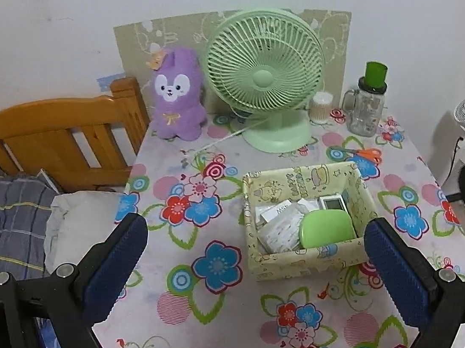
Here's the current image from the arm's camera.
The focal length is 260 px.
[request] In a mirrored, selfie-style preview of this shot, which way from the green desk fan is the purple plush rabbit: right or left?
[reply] right
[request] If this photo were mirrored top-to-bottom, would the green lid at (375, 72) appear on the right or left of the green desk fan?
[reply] right
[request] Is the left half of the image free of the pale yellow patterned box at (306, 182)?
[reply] yes
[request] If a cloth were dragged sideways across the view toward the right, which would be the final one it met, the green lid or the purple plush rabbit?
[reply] the green lid
